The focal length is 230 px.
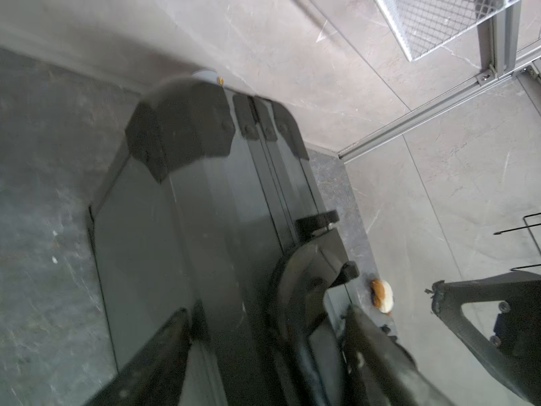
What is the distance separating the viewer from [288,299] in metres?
0.085

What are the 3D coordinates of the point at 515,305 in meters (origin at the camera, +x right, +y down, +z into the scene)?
(0.140, 0.055, 0.134)

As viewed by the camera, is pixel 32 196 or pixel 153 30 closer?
pixel 32 196

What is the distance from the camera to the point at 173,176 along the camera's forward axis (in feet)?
0.307

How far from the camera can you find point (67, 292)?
0.700 ft

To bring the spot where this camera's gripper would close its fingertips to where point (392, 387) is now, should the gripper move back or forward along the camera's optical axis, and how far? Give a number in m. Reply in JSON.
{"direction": "back", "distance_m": 0.031}

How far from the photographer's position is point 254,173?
113 millimetres

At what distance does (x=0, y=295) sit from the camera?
0.185 metres

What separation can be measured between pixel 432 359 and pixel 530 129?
0.589 m

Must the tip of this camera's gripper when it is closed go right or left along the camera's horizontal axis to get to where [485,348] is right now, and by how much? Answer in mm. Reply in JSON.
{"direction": "right", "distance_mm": 121}

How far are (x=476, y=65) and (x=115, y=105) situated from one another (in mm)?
745

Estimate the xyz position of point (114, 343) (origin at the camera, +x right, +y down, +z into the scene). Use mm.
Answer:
(-150, 125, 217)

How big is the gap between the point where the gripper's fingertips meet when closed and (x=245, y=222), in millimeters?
41

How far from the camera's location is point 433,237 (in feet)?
2.104

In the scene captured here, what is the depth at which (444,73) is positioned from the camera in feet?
1.743

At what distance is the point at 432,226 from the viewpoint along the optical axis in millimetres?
643

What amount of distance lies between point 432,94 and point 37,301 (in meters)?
0.834

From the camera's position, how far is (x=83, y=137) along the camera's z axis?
261 millimetres

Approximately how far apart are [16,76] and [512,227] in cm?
90.8

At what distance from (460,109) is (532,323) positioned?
66.1cm

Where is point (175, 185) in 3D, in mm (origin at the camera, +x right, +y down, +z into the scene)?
(-39, -7, 93)

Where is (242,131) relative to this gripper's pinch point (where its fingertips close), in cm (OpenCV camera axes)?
(-1.3, -8.3, 2.1)

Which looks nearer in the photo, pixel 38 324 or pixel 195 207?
pixel 195 207

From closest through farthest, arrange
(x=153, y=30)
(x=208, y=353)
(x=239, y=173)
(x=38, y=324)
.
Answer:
(x=208, y=353), (x=239, y=173), (x=38, y=324), (x=153, y=30)

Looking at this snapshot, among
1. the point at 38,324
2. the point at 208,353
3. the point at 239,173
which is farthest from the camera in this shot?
the point at 38,324

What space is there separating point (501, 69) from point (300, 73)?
0.469 m
